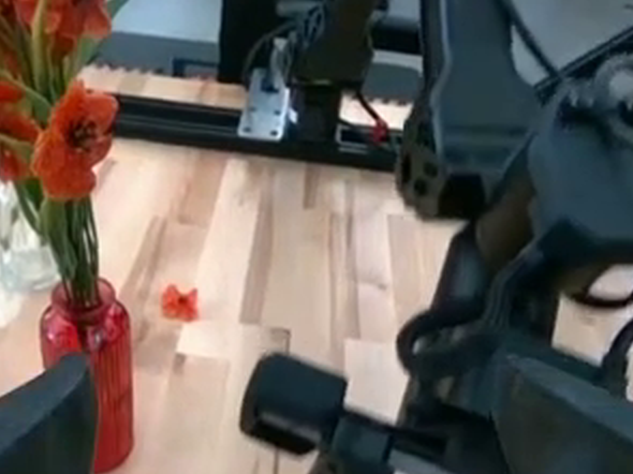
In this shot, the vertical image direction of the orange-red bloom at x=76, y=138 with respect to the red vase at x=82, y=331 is up.
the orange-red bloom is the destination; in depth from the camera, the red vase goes closer
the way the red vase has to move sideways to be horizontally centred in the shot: right.
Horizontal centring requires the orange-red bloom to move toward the right.
